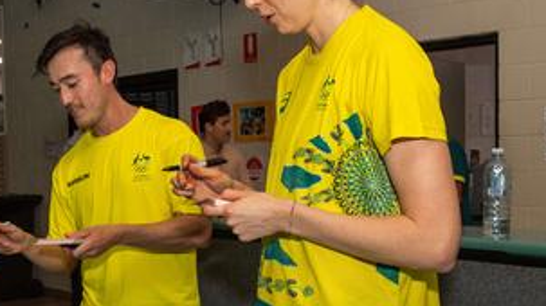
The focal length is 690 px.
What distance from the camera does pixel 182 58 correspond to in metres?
6.03

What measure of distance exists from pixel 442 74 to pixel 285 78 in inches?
186

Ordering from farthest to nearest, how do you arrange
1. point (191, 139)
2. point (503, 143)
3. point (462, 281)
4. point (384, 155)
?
1. point (503, 143)
2. point (191, 139)
3. point (462, 281)
4. point (384, 155)

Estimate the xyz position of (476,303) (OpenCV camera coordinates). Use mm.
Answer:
(481, 361, 1746)

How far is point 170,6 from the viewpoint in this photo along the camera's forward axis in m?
6.08

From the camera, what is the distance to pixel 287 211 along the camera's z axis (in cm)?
116

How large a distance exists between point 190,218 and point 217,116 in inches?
124

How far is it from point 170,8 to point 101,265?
441cm

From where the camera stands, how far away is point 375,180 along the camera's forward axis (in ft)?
3.95

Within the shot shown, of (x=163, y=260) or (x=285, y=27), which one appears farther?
(x=163, y=260)

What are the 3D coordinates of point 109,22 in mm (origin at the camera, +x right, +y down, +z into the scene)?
(-1601, -1276, 6620)

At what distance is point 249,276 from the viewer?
2.25 meters

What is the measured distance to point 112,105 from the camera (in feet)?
6.96

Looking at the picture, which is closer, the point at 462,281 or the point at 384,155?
the point at 384,155

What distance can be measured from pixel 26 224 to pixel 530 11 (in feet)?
17.1

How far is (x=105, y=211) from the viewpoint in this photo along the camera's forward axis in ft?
6.71

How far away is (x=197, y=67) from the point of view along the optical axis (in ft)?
19.4

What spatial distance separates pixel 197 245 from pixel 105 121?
49cm

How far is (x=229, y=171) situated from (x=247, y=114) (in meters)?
0.64

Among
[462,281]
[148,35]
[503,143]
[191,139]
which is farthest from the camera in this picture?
[148,35]

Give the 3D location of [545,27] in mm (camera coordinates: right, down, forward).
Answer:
(1512, -706, 4133)

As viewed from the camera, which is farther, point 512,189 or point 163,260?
point 512,189

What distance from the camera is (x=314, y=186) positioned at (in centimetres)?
125
